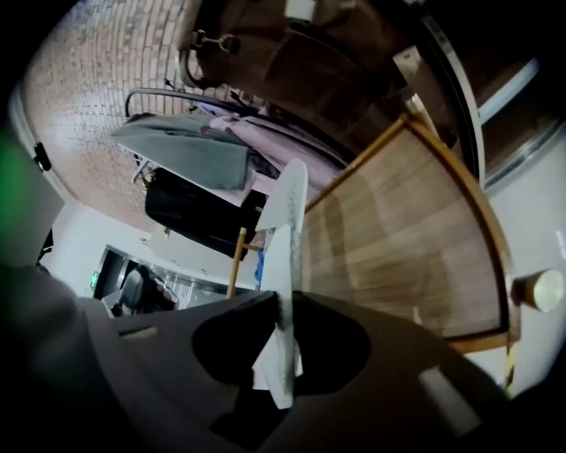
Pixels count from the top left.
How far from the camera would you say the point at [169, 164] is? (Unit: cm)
~27.2 centimeters
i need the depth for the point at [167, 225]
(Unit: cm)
~56.2 centimeters
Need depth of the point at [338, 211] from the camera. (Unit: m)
~0.263 meters
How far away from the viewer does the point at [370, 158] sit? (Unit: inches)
~8.1 inches
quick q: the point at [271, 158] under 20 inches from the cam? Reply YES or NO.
YES
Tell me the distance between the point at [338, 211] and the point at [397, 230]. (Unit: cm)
~13.0 centimeters
